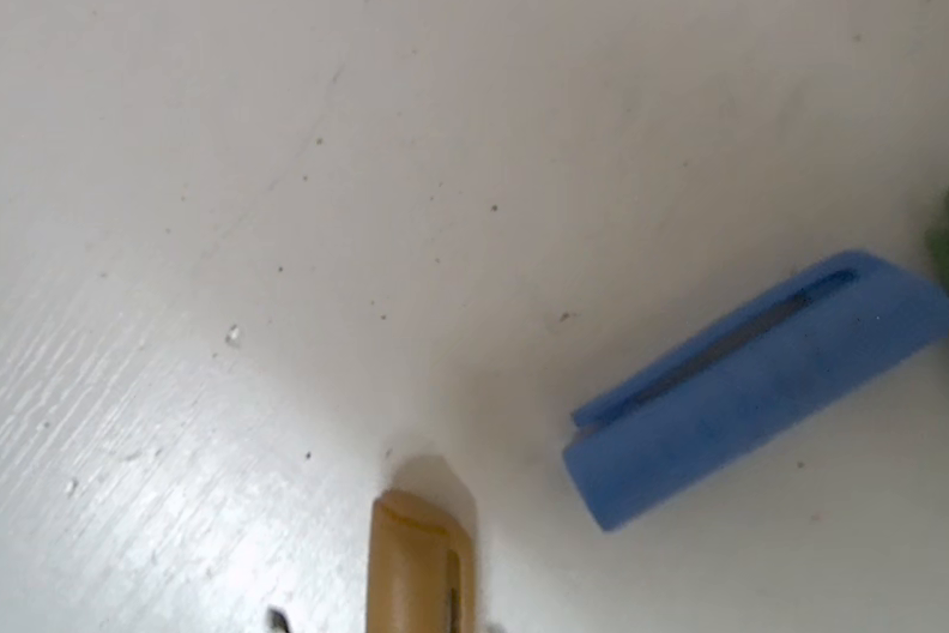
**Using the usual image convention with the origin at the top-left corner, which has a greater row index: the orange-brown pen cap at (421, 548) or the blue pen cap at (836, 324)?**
the orange-brown pen cap

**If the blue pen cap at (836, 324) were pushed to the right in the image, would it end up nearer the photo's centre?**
no

